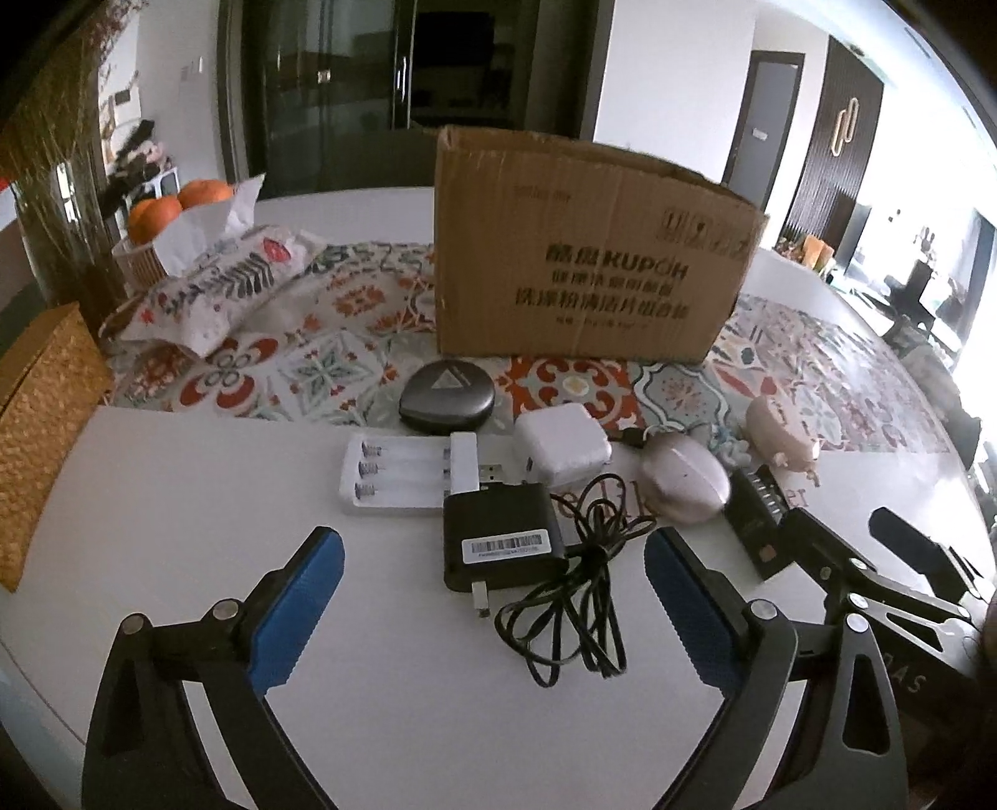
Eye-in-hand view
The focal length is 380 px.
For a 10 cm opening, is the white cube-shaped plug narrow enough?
yes
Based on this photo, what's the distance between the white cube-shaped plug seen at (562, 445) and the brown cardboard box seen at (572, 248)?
11.9 cm
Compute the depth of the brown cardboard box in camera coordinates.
21.3 cm
